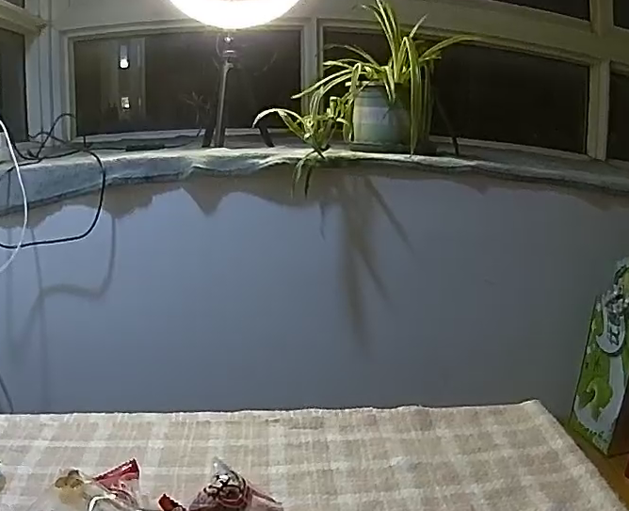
Operator: What is the distance between the camera and pixel (515, 453)?
(A) 20 cm (B) 43 cm
Robot: B
Operator: What is the distance between the camera and pixel (322, 15)?
(A) 1239 cm (B) 302 cm (C) 611 cm (D) 149 cm
Robot: D
Operator: What is the distance between the camera and pixel (537, 238)?
(A) 89 cm (B) 128 cm
Robot: A
Operator: What is the distance between the camera and pixel (532, 445)?
(A) 31 cm (B) 15 cm (C) 21 cm (D) 44 cm
Robot: D
Operator: What is the distance between the camera and pixel (318, 224)?
(A) 55 cm (B) 85 cm (C) 35 cm
Robot: B
Operator: What is the distance between the camera and pixel (146, 326)?
(A) 29 cm (B) 147 cm (C) 50 cm (D) 86 cm
Robot: D
